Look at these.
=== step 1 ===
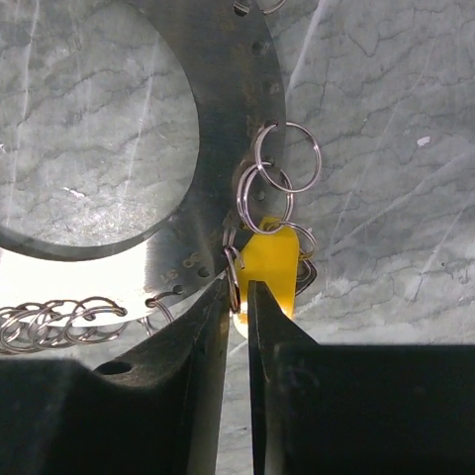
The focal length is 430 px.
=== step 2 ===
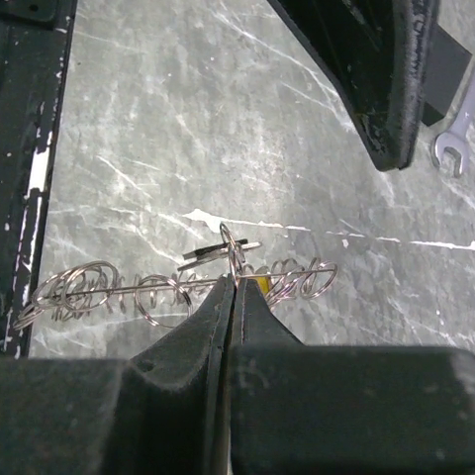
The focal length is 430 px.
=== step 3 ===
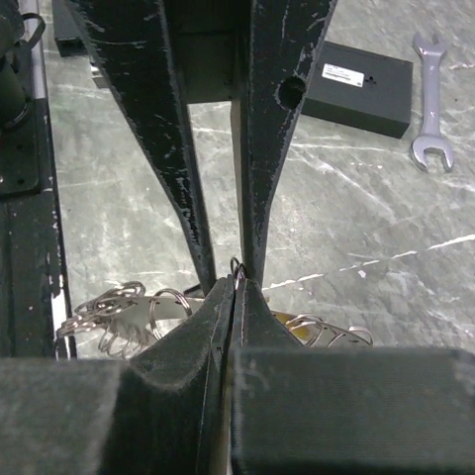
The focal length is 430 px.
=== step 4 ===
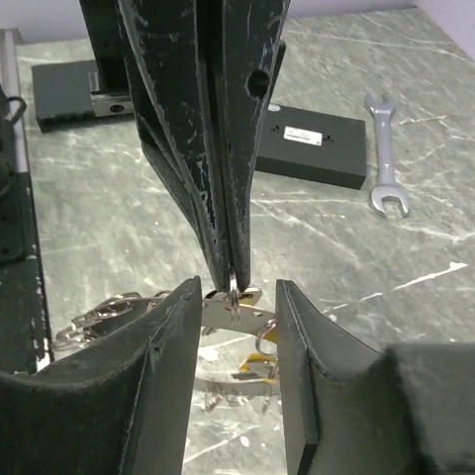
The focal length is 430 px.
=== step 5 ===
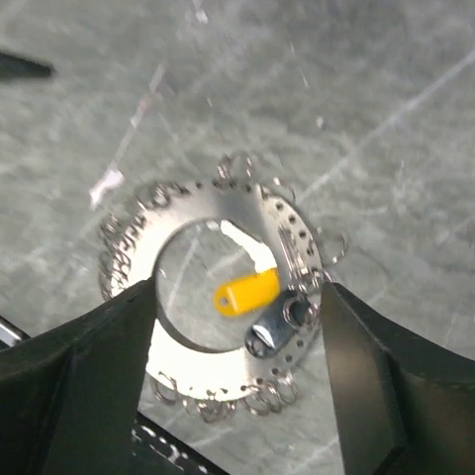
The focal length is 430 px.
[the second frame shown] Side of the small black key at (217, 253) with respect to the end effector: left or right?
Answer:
left
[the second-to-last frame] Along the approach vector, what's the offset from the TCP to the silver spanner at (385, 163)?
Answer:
0.341 m
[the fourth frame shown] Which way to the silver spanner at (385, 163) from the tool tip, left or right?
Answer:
right
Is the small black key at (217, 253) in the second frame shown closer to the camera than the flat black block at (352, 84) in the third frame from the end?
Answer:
yes
